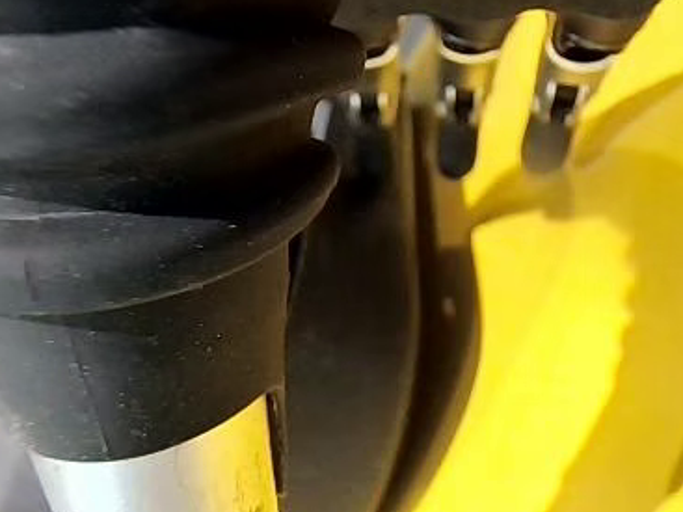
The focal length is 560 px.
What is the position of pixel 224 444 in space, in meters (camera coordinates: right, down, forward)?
(-0.014, 0.023, 0.071)

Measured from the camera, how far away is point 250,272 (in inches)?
2.49

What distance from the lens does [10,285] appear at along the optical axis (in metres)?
0.053

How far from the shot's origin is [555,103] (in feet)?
0.432

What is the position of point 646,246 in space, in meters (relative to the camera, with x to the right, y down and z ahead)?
(0.086, -0.003, 0.152)

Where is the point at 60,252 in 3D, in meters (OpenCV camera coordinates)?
(-0.025, 0.000, 0.053)

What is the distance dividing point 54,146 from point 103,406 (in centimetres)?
3.0

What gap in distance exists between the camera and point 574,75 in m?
0.121

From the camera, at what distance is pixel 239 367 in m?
0.068

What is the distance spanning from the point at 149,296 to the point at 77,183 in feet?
0.040

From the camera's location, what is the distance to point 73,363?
2.39 inches

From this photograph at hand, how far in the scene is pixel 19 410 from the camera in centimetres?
6.4

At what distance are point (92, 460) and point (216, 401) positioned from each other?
0.049 ft

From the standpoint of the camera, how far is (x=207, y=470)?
0.070m

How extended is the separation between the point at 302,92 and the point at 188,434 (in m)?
0.041

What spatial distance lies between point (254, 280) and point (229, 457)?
0.024 metres

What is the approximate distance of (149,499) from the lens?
0.069 metres
